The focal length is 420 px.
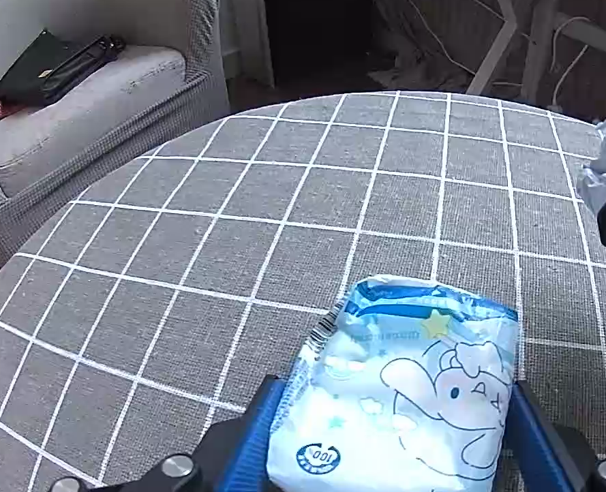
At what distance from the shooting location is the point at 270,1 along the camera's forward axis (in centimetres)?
118.7

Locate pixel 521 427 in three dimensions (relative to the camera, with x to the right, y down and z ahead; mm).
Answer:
(53, 45, 87)

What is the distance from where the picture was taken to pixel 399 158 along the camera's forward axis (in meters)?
0.196

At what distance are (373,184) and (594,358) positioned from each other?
0.117 m

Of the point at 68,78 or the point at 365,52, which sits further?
the point at 365,52

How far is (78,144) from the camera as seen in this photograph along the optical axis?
745mm

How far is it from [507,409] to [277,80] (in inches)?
57.09

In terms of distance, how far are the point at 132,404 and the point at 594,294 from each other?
0.561ft

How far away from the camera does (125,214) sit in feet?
0.641

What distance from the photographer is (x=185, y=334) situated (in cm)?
14.4

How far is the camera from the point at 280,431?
0.098m

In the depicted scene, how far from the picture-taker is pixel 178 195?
199mm

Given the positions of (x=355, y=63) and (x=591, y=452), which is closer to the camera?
(x=591, y=452)

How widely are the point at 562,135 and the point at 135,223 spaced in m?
0.230

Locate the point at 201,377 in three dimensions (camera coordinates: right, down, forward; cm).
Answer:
(-3.5, 4.2, 13.1)

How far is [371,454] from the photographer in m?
0.088

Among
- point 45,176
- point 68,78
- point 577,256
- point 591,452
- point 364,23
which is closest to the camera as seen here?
point 591,452

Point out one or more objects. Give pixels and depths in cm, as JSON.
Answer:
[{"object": "counter", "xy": [193, 250], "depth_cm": 17.2}, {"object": "tissue pack", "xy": [399, 412], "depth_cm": 9.5}]
